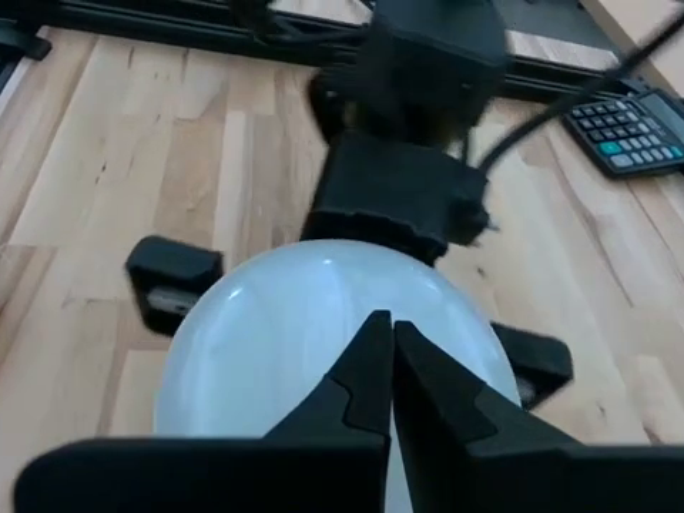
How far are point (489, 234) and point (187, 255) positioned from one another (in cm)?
20.2

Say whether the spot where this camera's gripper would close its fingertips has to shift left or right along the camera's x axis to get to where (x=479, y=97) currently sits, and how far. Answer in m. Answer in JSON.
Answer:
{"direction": "right", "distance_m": 0.039}

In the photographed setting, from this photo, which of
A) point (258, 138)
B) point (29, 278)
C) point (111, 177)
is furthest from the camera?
point (258, 138)

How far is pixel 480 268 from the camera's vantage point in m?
0.283

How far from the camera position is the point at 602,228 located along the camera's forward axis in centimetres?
32.1

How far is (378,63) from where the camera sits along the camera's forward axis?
171 millimetres

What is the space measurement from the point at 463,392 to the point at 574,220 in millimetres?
293

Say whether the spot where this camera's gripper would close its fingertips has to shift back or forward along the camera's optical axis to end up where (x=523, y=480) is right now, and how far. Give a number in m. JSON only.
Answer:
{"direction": "back", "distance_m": 0.066}

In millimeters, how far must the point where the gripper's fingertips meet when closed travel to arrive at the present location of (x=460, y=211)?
100

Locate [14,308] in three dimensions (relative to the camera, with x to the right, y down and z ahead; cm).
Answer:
(-15.4, 2.5, 21.9)

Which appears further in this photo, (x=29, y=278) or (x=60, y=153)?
(x=60, y=153)

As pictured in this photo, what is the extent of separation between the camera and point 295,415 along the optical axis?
6.3 centimetres

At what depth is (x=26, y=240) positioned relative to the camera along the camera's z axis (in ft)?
0.776

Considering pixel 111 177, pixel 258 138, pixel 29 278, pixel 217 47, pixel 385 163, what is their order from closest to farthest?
pixel 385 163 → pixel 29 278 → pixel 111 177 → pixel 258 138 → pixel 217 47

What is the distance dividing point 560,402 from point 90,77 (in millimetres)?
351

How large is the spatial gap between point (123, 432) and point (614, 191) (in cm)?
35.5

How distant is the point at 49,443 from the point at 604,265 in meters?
0.327

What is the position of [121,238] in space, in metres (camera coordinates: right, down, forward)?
(-0.118, -0.010, 0.249)

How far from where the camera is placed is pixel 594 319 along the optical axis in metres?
0.282

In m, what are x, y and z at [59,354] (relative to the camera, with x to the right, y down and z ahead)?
(-0.130, 0.045, 0.213)

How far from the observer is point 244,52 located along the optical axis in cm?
35.3

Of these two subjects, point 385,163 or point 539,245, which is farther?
point 539,245

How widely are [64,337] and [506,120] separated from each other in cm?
32.8

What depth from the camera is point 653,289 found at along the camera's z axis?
0.304m

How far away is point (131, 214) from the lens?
0.258 metres

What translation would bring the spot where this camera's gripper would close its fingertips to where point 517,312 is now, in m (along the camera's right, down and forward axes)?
(0.092, 0.015, 0.164)

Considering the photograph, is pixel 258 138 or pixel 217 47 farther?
pixel 217 47
